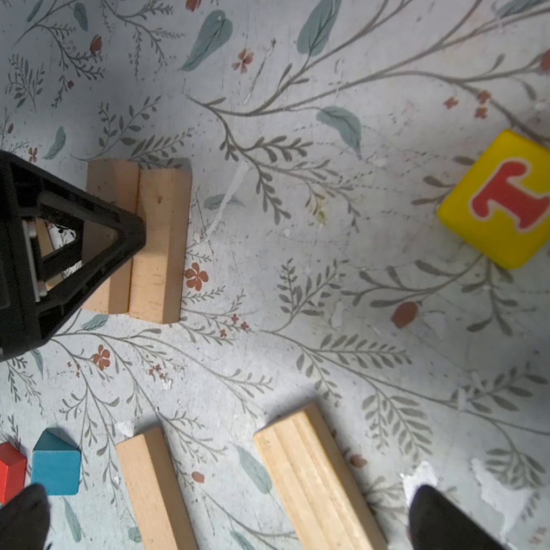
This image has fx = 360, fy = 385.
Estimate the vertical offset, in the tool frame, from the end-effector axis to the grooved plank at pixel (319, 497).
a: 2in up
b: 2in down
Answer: b
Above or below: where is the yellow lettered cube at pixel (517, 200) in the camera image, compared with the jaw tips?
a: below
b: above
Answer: b
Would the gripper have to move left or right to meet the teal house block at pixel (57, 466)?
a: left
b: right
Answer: a
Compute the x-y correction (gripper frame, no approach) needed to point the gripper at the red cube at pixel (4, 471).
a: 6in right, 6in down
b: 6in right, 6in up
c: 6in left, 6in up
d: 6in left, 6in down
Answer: d
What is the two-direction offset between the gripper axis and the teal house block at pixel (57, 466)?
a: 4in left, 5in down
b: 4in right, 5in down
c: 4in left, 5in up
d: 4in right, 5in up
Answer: a
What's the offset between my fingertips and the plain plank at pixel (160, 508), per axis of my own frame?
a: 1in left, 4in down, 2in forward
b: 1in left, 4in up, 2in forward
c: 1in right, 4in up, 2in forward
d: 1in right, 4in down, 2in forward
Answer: a
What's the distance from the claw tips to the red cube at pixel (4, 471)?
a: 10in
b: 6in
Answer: a
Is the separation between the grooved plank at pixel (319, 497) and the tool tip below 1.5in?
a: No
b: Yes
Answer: a
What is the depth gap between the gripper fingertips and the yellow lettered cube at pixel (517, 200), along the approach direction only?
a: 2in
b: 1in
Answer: a
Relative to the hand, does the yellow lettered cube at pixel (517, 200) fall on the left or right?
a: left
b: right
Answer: b
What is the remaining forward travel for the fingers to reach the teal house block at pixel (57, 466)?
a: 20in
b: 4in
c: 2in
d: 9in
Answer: b
